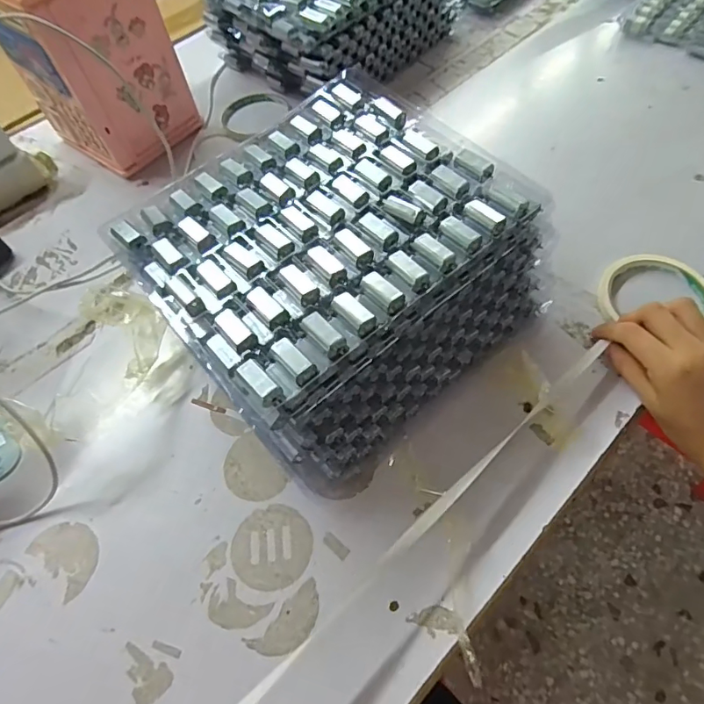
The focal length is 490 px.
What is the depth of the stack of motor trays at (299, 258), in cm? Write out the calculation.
Endpoints: (247, 423), (539, 189)
Actual size ≈ 29.6 cm
Size in pixels = sqrt((539 - 247)^2 + (423 - 189)^2) = 374 px
Distance from the camera = focal length * actual size / size in pixels = 490 * 29.6 / 374 = 38.8 cm
